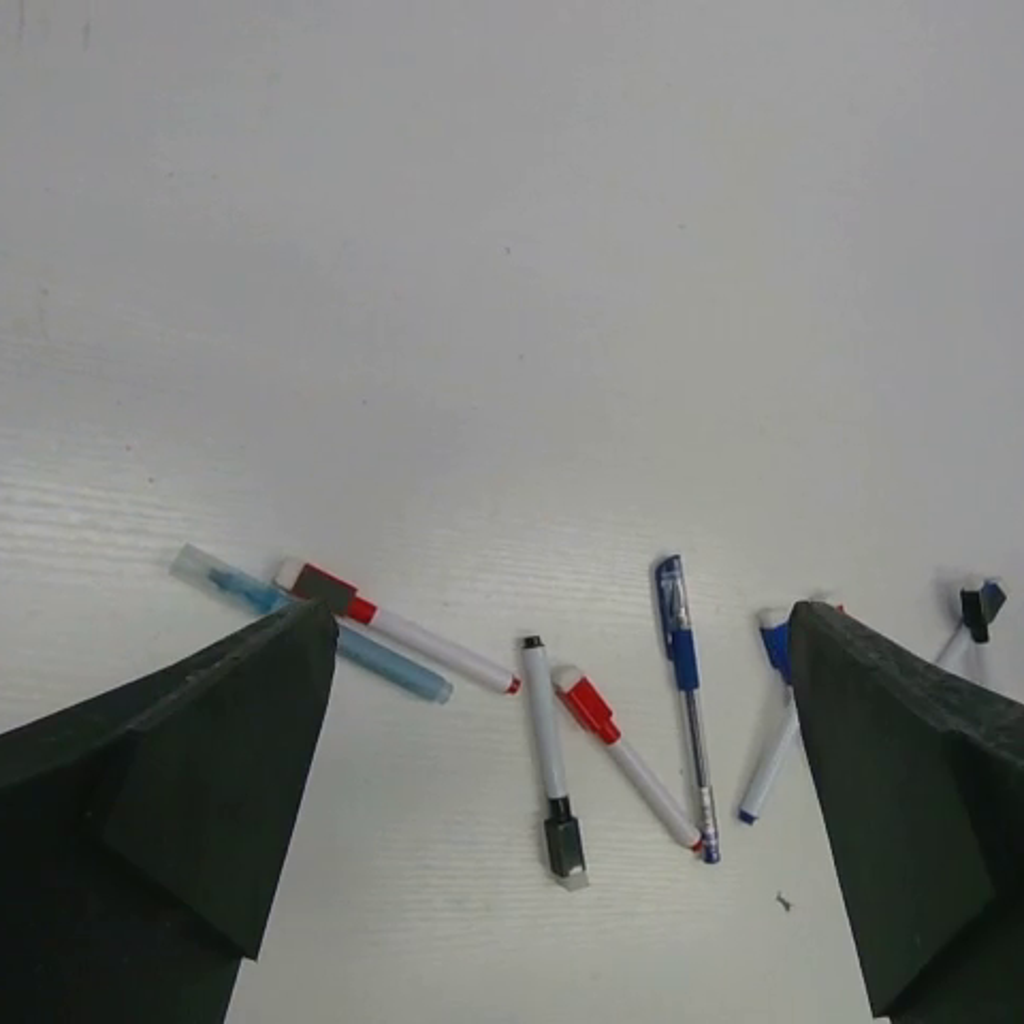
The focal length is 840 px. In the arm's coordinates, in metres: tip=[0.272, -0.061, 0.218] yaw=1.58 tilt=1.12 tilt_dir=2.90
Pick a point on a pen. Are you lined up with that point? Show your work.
Pen: at (574, 688)
Going straight down, the gripper lands at: (340, 644)
Gap right in the picture ≈ 0.101 m
Gap up in the picture ≈ -0.018 m
Picture right, in the arm's axes = (cos(yaw), sin(yaw)) = (cos(1.58), sin(1.58)) = (-0.009, 1.000)
Picture up, in the arm's axes = (-sin(yaw), cos(yaw)) = (-1.000, -0.009)
Move = gap right × picture right + gap up × picture up = 0.101 × (-0.009, 1.000) + (-0.018) × (-1.000, -0.009) = (0.017, 0.101) m
Goal = tip + move = (0.272, -0.061) + (0.017, 0.101) = (0.289, 0.040) m
Distance to move = √(0.017² + 0.101²) = 0.102 m
Lined up (within 0.02 m)? 0.102 ≥ 0.02, so no
